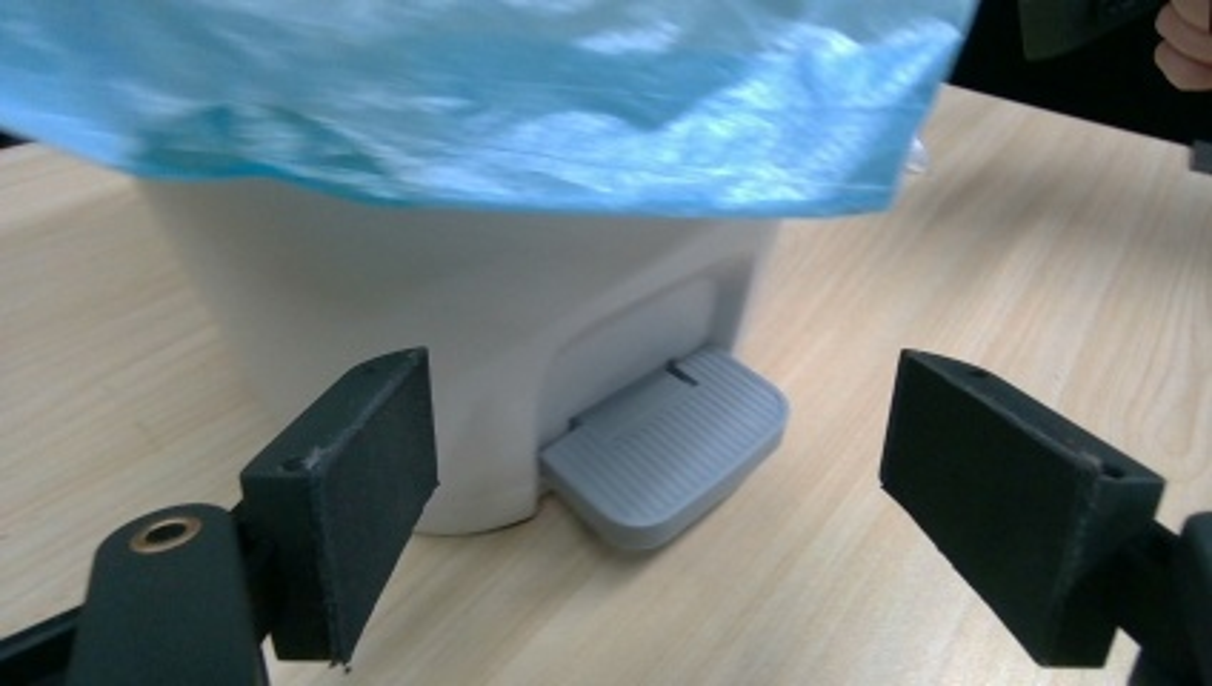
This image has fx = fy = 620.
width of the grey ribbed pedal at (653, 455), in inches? 1.6 in
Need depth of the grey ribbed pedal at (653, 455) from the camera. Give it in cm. 16.6 cm
